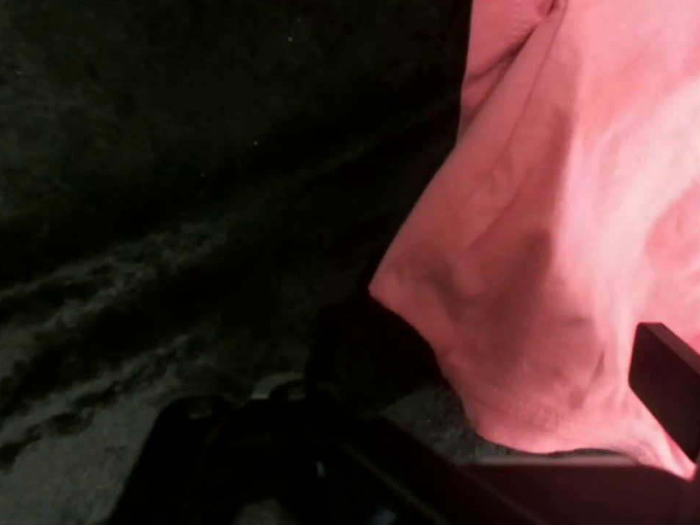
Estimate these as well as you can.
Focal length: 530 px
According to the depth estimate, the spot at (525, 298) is 16.5 cm from the camera.
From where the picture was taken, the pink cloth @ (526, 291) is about 16.4 cm away.
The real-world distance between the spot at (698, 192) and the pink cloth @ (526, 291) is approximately 7.7 cm.
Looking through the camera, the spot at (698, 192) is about 18.1 cm away.
